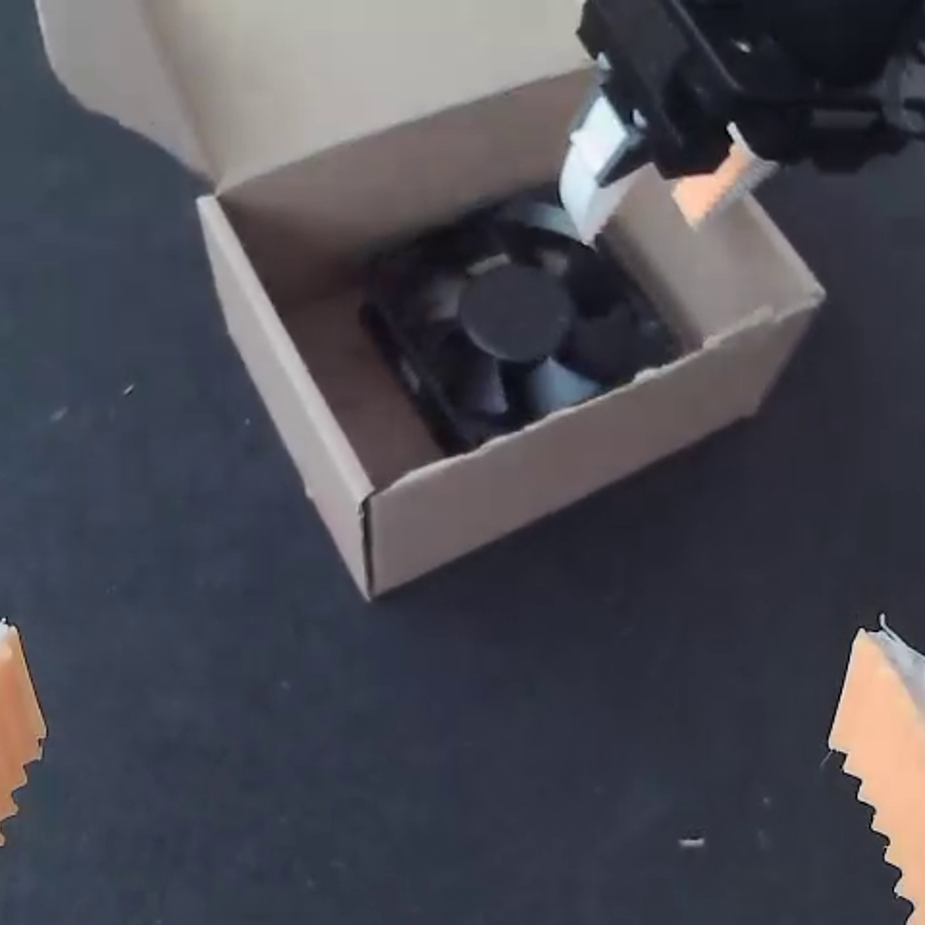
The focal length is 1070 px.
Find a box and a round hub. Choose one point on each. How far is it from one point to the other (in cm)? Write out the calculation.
Box: at (347, 124), depth ≈ 35.1 cm
Round hub: at (515, 309), depth ≈ 38.4 cm
Offset across the image ≈ 8.5 cm
Depth offset = 38.4 − 35.1 = 3.3 cm
Total distance = √(offset across the image² + depth offset²) = √(8.5² + 3.3²) = 9.1 cm
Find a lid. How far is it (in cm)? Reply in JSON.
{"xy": [239, 85], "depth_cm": 34.7}
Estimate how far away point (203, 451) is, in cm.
39.8
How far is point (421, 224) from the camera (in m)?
0.41
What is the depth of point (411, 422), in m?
0.41
